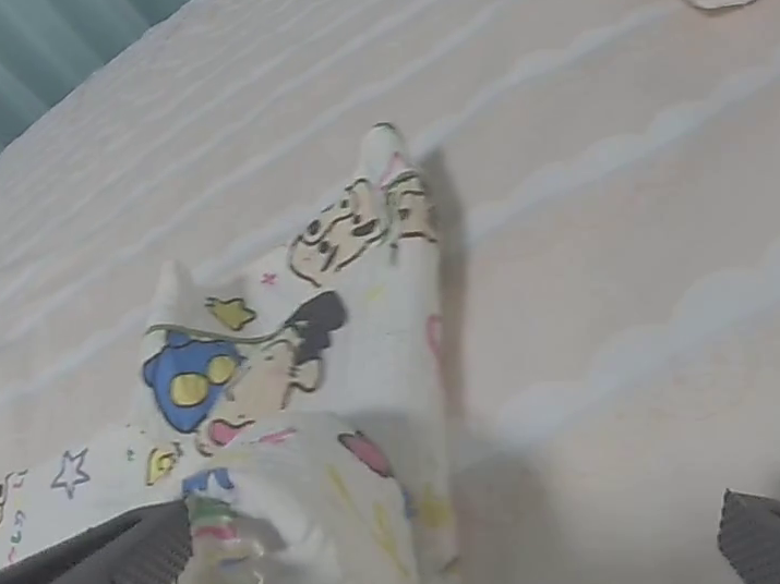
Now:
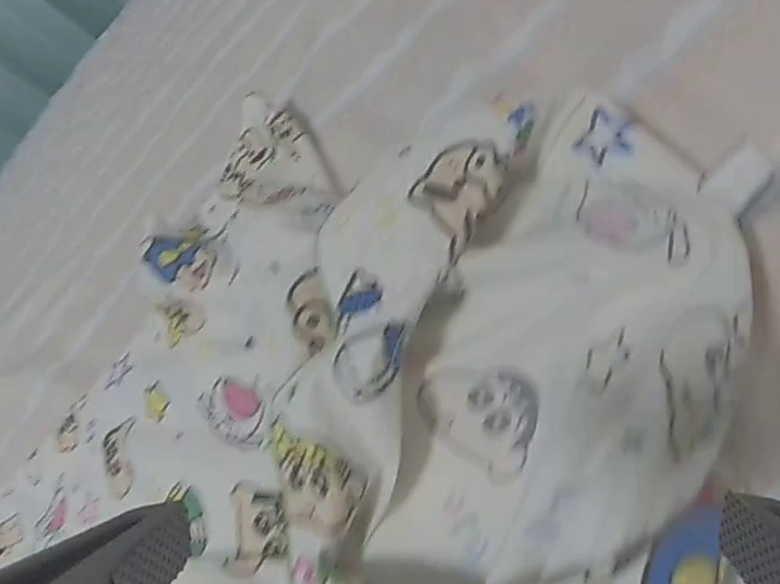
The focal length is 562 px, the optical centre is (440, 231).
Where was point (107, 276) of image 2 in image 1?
[113, 297]
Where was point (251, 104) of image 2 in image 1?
[377, 140]
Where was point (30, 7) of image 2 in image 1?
out of view
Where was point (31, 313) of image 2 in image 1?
[24, 285]
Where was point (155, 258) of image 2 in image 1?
[154, 359]
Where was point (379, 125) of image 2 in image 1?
[606, 272]
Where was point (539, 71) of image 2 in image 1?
out of view
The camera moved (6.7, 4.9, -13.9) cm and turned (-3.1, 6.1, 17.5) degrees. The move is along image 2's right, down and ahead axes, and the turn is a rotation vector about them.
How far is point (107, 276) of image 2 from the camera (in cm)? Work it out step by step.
Same point in image 1: (113, 297)
Lens distortion: too large to triangulate
Estimated depth ≈ 43.6 cm
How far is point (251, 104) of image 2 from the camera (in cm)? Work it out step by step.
Same point in image 1: (377, 140)
Lens distortion: too large to triangulate
Estimated depth ≈ 37.1 cm
